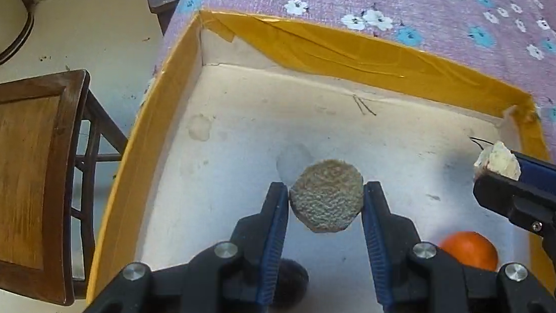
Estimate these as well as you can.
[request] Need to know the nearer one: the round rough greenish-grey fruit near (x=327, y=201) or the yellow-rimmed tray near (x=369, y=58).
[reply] the round rough greenish-grey fruit
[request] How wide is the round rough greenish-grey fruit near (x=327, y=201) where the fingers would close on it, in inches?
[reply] 1.1 inches
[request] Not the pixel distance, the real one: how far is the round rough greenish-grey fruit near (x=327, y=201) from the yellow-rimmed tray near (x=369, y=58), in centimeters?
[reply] 9.7 centimeters
